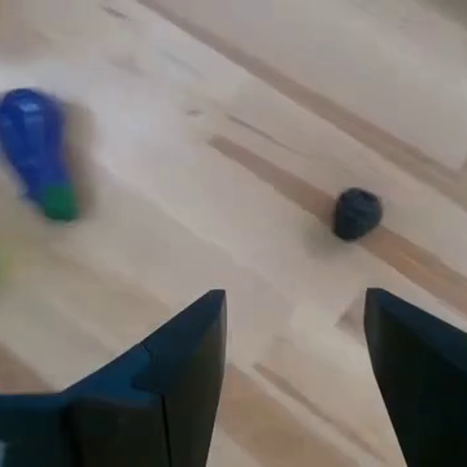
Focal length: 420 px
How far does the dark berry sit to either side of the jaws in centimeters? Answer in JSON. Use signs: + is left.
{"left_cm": -3.6}
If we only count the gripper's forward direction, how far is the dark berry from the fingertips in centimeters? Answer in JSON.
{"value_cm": 9.8}
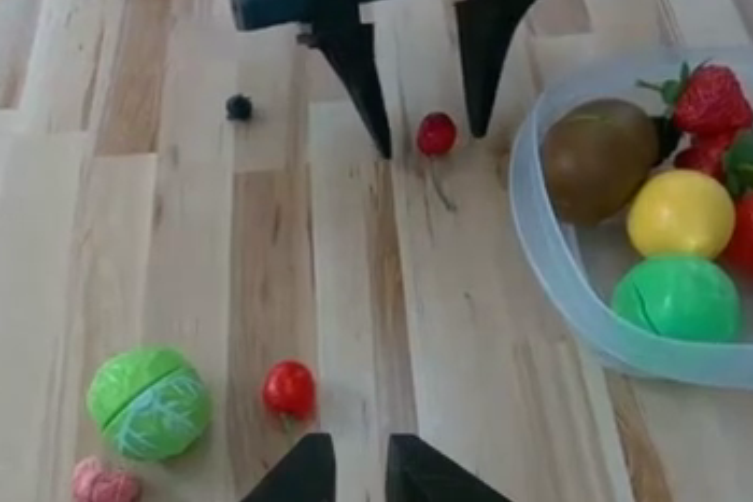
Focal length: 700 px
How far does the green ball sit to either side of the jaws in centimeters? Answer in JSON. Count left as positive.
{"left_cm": 7.6}
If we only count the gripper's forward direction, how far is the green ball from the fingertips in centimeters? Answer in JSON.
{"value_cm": 15.8}
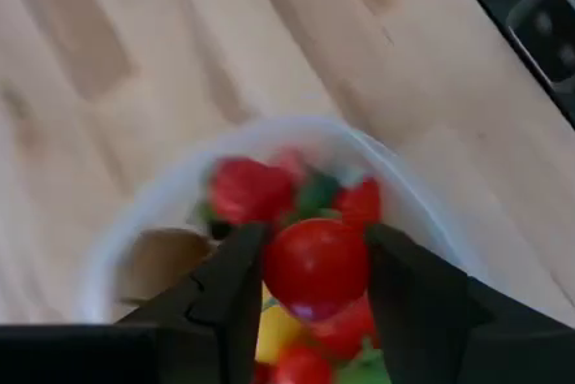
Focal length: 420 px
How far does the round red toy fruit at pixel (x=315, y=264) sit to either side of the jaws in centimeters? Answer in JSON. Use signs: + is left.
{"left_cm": 0.3}
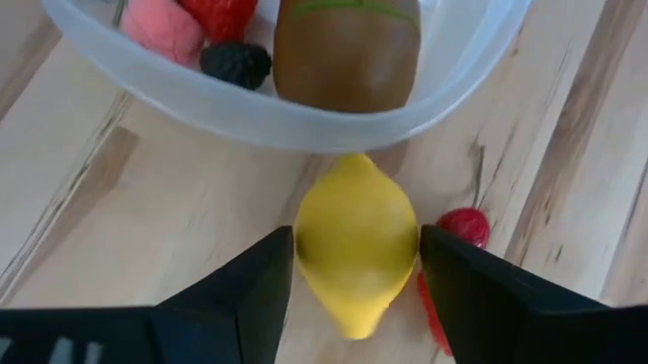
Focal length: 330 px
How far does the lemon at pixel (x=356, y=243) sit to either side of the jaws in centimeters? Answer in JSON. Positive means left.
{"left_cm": 0.3}
